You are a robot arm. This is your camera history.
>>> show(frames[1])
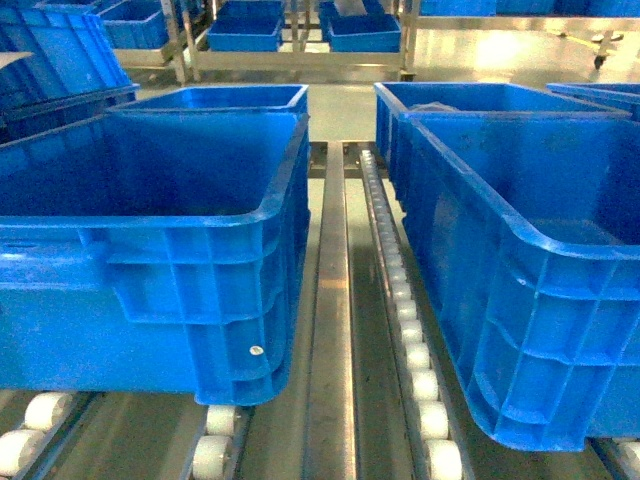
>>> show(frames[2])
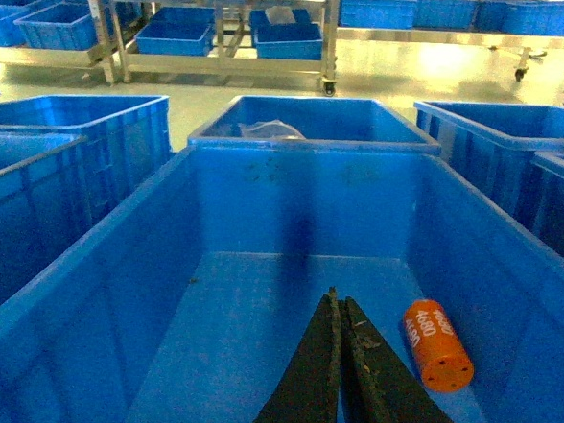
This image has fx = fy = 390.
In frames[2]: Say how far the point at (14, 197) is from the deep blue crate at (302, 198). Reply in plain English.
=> The distance is about 33 centimeters.
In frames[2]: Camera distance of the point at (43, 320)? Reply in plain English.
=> Maybe 20 centimeters.
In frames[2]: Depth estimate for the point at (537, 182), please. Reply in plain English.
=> 50 centimeters, roughly.
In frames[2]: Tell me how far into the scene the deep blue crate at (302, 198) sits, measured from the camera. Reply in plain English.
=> 52 centimeters.
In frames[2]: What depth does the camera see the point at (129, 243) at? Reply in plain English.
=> I'd estimate 30 centimeters.
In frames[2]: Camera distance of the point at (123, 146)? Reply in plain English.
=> The point at (123, 146) sits about 71 centimeters away.
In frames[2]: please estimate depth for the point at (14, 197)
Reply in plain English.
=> I'd say 40 centimeters.
